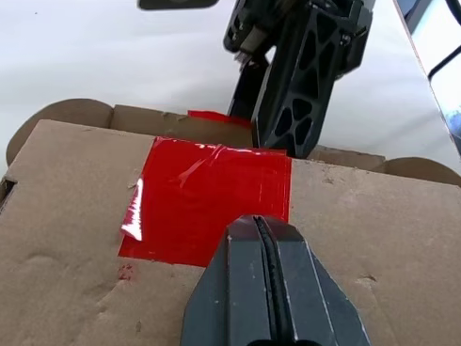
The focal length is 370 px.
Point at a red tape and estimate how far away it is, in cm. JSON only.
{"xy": [195, 187], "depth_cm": 10.5}
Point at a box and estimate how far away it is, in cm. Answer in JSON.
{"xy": [55, 330], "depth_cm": 7.9}
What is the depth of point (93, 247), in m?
0.091
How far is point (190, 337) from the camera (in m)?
0.066
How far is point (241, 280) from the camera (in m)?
0.070
